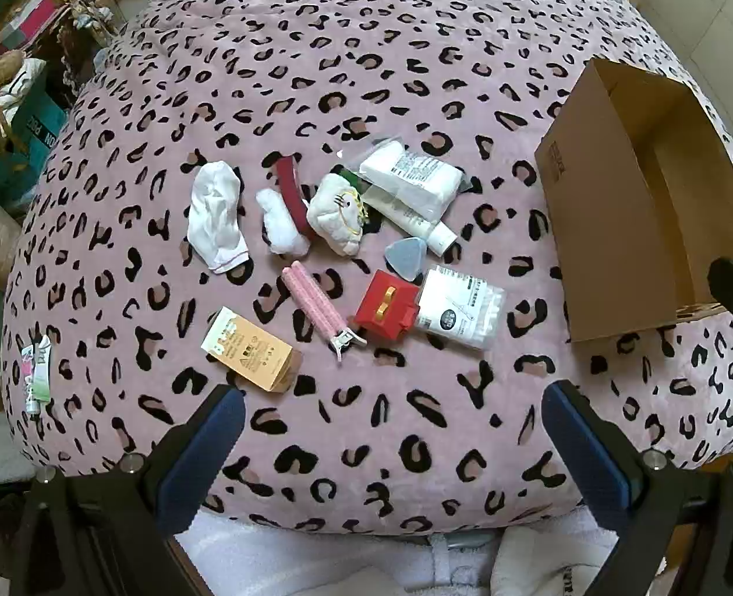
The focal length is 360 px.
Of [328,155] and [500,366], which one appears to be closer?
[500,366]

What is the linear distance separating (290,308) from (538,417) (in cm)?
26.9

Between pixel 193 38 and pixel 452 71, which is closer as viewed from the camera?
pixel 452 71

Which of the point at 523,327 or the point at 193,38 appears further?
the point at 193,38

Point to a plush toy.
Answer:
(339,214)

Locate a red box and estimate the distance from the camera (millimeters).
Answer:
[386,304], 318 millimeters

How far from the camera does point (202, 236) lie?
34.0cm

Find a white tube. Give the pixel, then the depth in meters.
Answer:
(415, 218), 0.358 meters

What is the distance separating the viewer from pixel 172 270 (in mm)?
365

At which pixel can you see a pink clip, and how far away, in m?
(317, 308), 0.343 m

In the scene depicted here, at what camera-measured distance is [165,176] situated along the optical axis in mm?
392

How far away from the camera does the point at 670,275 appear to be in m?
0.18

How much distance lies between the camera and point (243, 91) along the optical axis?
1.413ft

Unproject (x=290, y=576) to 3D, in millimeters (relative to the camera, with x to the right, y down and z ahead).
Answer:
(-84, 284, 280)

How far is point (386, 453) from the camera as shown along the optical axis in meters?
0.31

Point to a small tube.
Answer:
(36, 369)

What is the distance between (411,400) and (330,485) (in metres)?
0.11

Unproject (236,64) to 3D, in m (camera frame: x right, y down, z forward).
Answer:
(-0.214, -0.362, 0.452)

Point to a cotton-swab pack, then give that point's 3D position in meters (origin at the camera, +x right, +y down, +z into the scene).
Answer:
(461,308), at (0.087, 0.010, 0.322)

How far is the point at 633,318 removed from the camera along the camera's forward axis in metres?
0.23

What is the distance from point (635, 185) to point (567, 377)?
8.06 inches

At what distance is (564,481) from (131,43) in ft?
3.42

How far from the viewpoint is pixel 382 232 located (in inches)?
14.68
